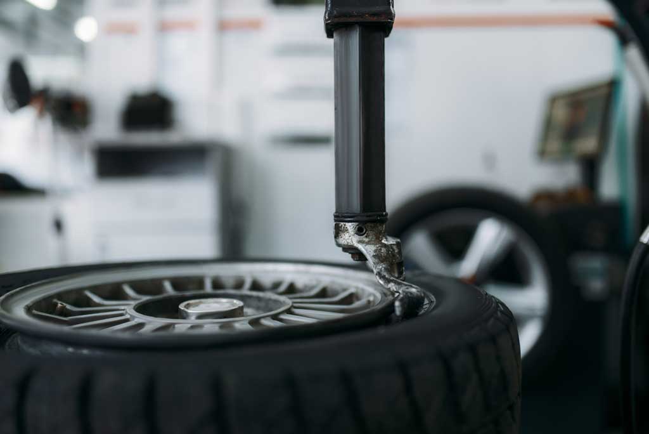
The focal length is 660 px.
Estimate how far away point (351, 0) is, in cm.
73.8
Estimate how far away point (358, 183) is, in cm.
74.7
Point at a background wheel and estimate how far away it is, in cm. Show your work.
Pixel: (494, 259)
Edge pixels: (420, 197), (569, 323)
Size in pixels = sqrt((569 - 420)^2 + (323 - 197)^2) = 195 px
Real size ≈ 54.6 cm
Distance = focal length * real size / size in pixels = 660 * 54.6 / 195 = 184.8 cm
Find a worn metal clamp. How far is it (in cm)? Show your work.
Pixel: (381, 262)
Edge pixels: (350, 223), (420, 309)
Size in pixels = sqrt((420 - 350)^2 + (309 - 223)^2) = 111 px
Real size ≈ 13.0 cm
Distance = focal length * real size / size in pixels = 660 * 13.0 / 111 = 77.3 cm
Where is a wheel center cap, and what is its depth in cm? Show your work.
Pixel: (211, 308)
Edge pixels: (178, 309), (243, 307)
Size in pixels = sqrt((243 - 178)^2 + (309 - 307)^2) = 65 px
Real size ≈ 8.1 cm
Distance = focal length * real size / size in pixels = 660 * 8.1 / 65 = 82.2 cm
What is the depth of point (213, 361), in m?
0.617
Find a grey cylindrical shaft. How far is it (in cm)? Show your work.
Pixel: (359, 124)
Edge pixels: (359, 25), (360, 221)
Size in pixels = sqrt((360 - 359)^2 + (221 - 25)^2) = 196 px
Real size ≈ 22.4 cm
Distance = focal length * real size / size in pixels = 660 * 22.4 / 196 = 75.4 cm
